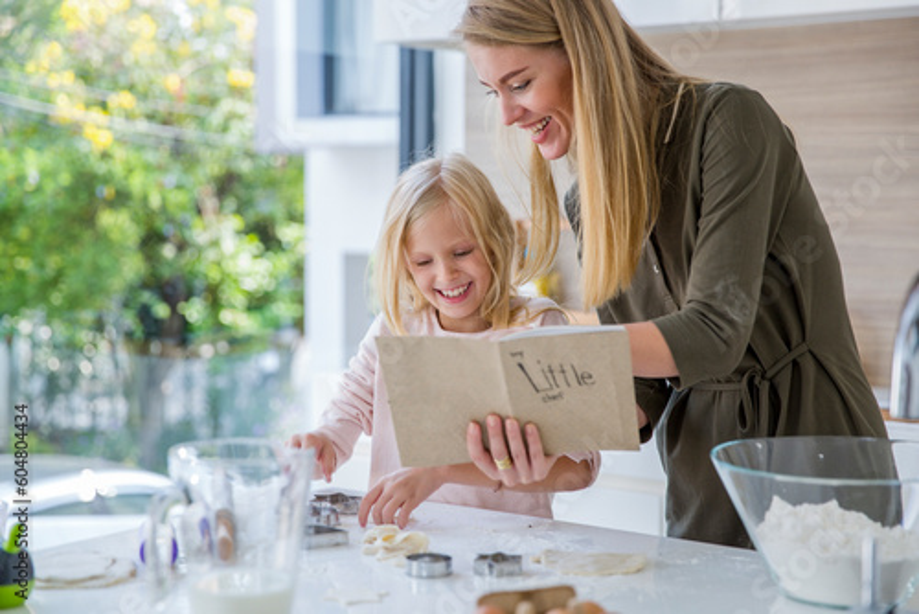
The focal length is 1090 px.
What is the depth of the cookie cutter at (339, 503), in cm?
132.9
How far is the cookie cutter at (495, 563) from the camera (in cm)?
104.9
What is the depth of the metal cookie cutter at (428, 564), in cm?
104.2
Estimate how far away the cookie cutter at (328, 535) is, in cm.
116.6
